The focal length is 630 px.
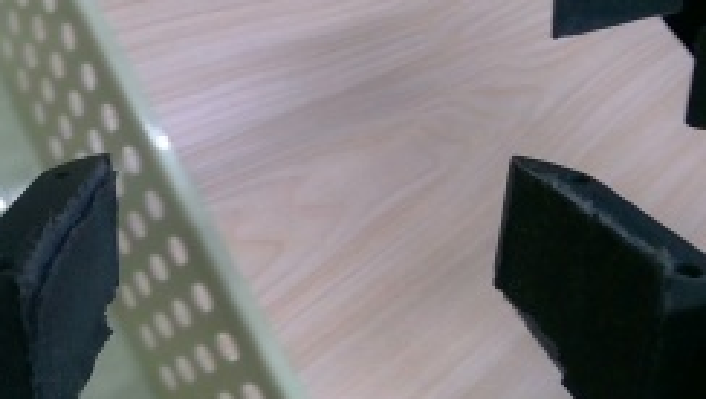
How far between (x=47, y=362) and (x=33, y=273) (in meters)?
0.011

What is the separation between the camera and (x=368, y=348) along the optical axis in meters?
0.281

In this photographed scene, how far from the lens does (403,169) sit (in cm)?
33.6

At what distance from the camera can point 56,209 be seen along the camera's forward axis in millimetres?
75

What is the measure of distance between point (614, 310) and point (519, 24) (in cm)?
40.5

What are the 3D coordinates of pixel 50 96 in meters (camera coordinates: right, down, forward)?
(-0.106, -0.036, 0.207)

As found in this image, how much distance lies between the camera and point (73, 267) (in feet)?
0.250

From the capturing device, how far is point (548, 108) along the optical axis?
429mm

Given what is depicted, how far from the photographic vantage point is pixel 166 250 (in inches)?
7.11

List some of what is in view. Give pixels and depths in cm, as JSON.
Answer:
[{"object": "basket wall", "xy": [76, 59], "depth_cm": 18.4}]

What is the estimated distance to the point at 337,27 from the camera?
0.353 m

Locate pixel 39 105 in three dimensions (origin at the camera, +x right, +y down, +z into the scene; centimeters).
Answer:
(-11.6, -3.4, 21.6)

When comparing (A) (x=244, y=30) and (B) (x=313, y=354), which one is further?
(A) (x=244, y=30)

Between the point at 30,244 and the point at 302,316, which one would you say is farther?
the point at 302,316

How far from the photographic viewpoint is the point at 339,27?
0.354 metres

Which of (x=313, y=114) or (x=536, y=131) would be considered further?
(x=536, y=131)

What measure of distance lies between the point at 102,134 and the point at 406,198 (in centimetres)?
17.7
